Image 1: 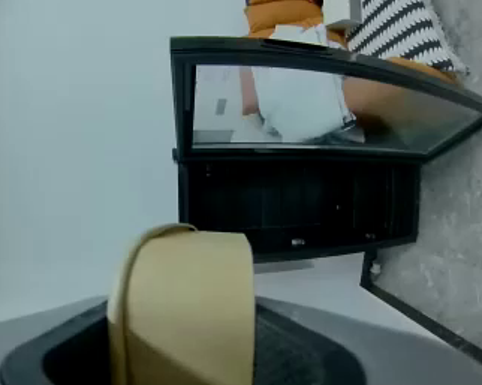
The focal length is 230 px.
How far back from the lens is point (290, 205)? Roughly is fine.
roughly 1.13 m
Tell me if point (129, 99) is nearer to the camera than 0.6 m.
no
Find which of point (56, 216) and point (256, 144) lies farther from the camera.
point (56, 216)
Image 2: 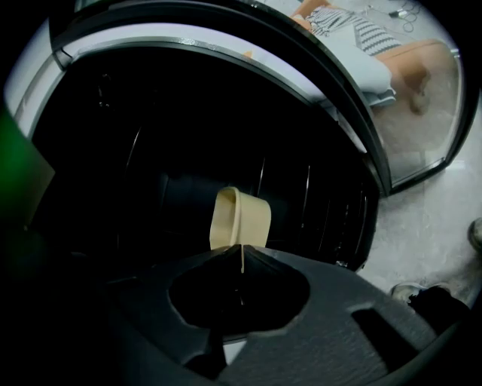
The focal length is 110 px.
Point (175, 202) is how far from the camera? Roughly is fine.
roughly 0.33 m
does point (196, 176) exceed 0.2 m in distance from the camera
yes
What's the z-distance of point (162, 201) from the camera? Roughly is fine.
roughly 0.32 m
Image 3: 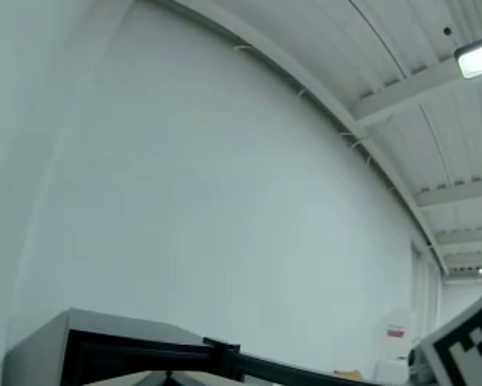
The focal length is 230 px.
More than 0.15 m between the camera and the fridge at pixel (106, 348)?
yes
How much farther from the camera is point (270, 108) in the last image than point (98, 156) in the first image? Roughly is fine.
0.66 m
